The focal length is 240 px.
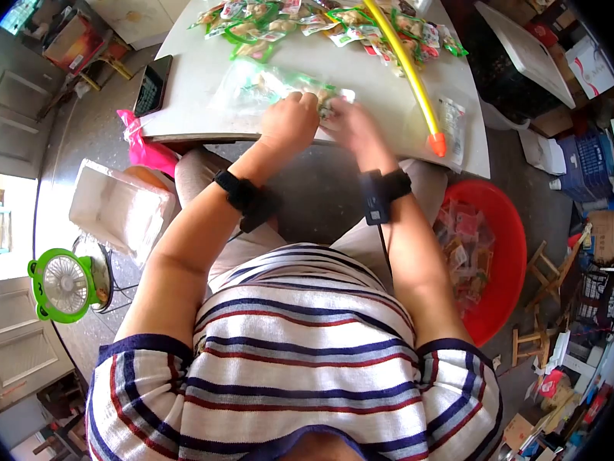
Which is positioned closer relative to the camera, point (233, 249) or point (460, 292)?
point (233, 249)

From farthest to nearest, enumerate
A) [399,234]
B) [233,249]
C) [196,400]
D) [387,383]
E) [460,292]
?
[460,292] → [233,249] → [399,234] → [387,383] → [196,400]

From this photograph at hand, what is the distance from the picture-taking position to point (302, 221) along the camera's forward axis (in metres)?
0.850

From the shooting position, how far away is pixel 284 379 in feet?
0.540

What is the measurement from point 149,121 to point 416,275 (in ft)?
1.857

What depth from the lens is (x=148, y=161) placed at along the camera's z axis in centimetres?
40.0

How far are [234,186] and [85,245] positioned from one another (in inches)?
29.77

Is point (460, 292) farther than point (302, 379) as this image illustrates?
Yes

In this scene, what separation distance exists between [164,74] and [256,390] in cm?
59.9

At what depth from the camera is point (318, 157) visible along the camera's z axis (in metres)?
0.834

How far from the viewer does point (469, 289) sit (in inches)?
32.64

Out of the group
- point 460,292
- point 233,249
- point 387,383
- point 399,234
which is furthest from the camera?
point 460,292

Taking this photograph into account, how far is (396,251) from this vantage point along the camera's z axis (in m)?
0.314

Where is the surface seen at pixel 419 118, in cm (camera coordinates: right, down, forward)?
(22.1, -21.5, 37.9)

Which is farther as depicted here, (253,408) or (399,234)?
(399,234)

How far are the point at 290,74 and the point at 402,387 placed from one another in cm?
46.3

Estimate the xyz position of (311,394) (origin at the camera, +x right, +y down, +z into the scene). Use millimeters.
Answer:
(6, 133, 157)

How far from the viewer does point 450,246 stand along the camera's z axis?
31.99 inches

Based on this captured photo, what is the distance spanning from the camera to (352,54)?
386 mm

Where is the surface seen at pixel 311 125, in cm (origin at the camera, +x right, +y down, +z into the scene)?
(0.7, -14.2, 29.7)

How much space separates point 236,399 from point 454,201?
0.945 metres

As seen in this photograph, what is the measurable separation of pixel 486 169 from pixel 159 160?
709 mm

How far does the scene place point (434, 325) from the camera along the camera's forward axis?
0.704 ft
